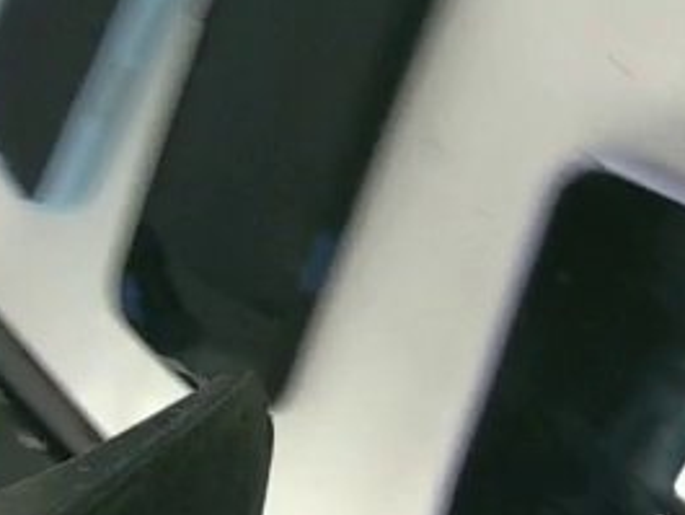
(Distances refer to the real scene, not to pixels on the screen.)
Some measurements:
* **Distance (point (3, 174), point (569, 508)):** 23.7 centimetres
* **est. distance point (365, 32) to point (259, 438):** 15.7 centimetres
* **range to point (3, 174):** 39.8 centimetres
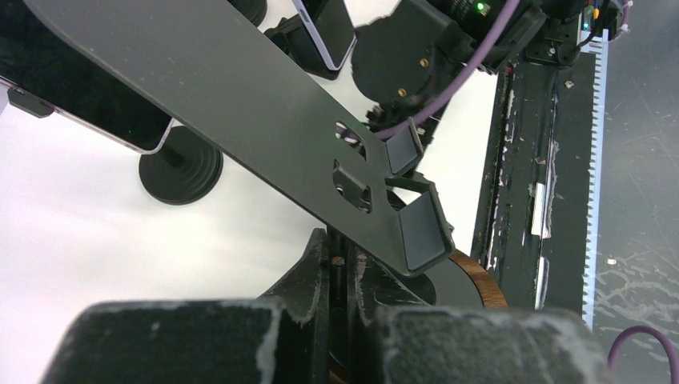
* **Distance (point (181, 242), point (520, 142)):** 46.8 centimetres
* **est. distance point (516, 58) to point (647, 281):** 33.6 centimetres
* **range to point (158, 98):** 6.0 centimetres
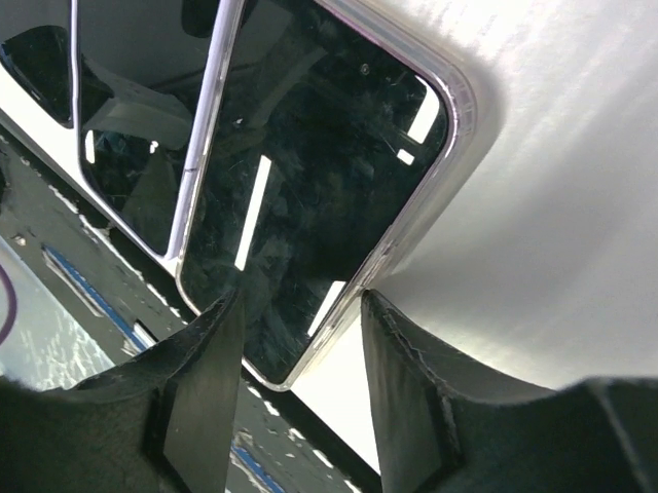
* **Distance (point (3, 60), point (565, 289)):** 27.1 centimetres
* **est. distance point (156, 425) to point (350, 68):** 9.4 centimetres
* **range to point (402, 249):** 13.5 centimetres
